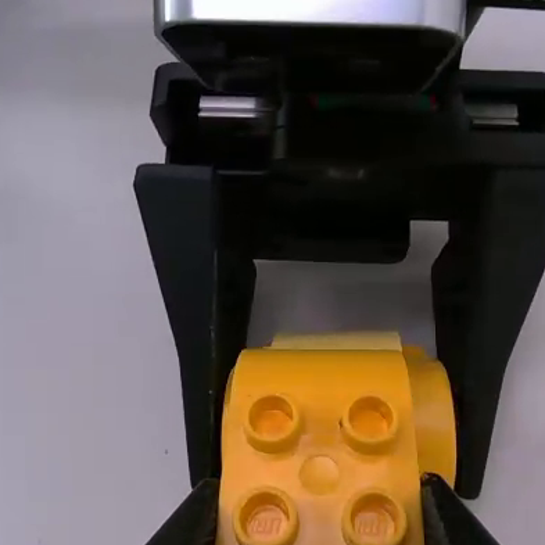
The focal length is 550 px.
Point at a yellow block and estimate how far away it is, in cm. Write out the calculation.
Location: (323, 454)
Opposite edges: (222, 480), (419, 495)
Span in pixels = sqrt((419 - 222)^2 + (495 - 480)^2) = 198 px
Actual span: about 3.2 cm
Depth = focal length * actual span / span in pixels = 550 * 3.2 / 198 = 8.9 cm
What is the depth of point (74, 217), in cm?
22.7
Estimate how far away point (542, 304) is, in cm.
18.5
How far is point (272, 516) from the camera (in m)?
0.086
